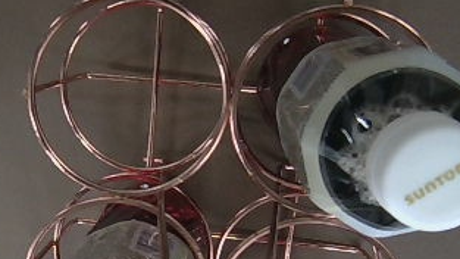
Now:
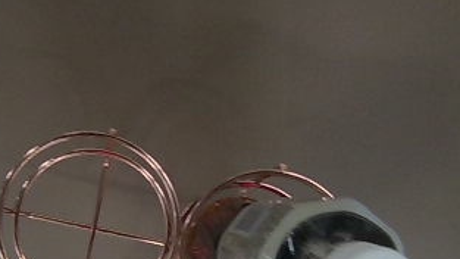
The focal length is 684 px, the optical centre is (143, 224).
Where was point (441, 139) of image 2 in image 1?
out of view
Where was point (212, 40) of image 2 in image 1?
out of view
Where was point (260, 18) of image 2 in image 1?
out of view
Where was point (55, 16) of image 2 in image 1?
out of view
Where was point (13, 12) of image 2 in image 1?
out of view
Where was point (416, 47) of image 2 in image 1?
out of view
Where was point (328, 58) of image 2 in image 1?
out of view
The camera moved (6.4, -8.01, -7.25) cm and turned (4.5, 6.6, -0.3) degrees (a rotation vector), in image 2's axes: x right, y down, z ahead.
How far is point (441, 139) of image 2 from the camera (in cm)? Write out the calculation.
Same point in image 1: out of view, so can't triangulate
Estimated depth ≈ 43.7 cm
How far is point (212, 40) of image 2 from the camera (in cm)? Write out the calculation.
Same point in image 1: out of view, so can't triangulate
Estimated depth ≈ 44.0 cm
